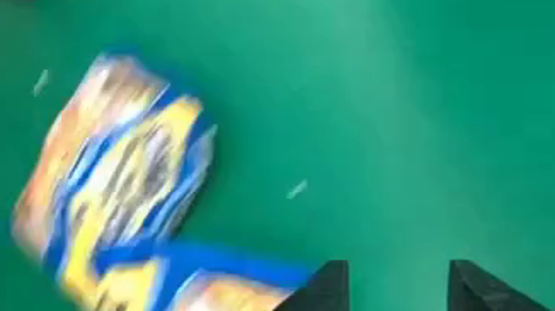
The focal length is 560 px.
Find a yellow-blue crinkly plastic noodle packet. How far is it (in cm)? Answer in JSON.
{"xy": [128, 147], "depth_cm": 30.9}
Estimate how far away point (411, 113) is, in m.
0.28
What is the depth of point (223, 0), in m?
0.35
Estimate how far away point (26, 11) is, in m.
0.44
